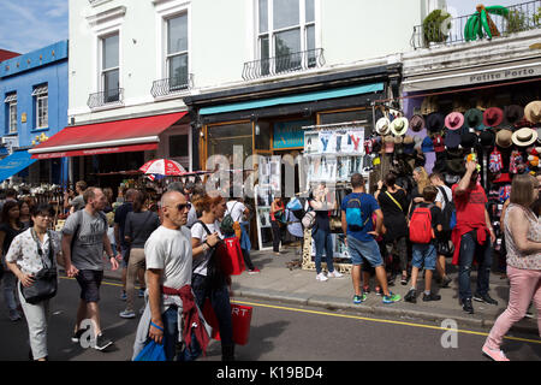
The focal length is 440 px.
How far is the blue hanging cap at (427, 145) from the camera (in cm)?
953.9
